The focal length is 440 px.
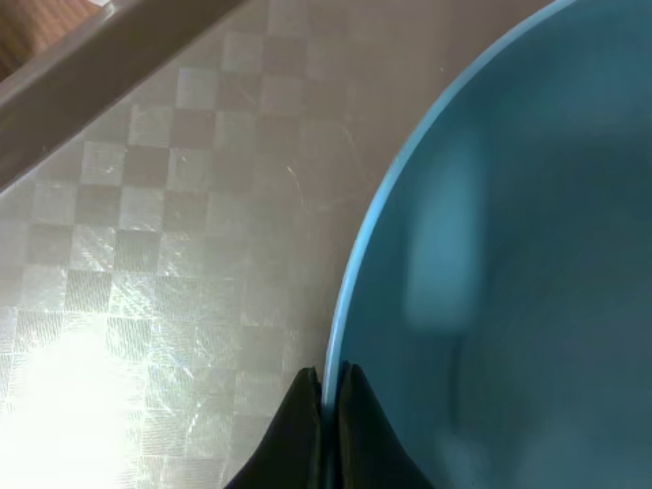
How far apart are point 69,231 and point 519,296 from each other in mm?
132

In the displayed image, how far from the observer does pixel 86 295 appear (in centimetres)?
12.4

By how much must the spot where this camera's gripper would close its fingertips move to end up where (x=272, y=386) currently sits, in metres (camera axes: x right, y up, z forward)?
(-0.013, -0.006, 0.030)

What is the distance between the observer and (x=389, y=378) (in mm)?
110

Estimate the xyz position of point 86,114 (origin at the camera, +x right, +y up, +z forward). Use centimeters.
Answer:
(-7.1, 3.8, 12.7)

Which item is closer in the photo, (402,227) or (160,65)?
(402,227)

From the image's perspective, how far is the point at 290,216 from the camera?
0.13 meters

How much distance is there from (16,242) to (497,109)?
0.448 ft

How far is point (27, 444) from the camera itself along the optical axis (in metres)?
0.12

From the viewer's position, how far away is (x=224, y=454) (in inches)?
4.82

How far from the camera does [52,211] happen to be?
125 mm

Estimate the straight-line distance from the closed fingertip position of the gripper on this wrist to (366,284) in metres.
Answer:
0.03

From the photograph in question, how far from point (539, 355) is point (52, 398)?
139 millimetres

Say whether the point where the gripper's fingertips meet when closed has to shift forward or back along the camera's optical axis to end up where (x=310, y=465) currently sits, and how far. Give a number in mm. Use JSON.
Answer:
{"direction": "back", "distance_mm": 37}

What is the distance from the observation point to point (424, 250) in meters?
0.11

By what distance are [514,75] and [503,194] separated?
0.104 feet

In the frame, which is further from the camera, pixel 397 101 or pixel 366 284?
pixel 397 101

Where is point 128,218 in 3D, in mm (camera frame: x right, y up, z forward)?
(-57, 8, 127)

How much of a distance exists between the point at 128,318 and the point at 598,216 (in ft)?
0.46

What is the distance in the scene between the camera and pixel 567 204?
13.0 centimetres

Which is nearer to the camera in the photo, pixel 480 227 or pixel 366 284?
pixel 366 284

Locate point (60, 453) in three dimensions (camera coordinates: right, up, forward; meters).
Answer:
(-0.073, -0.058, 0.119)

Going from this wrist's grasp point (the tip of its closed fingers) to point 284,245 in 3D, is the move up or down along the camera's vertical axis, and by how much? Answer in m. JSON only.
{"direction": "up", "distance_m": 0.034}

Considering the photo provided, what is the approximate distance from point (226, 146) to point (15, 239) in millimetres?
66

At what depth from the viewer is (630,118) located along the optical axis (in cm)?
12.7
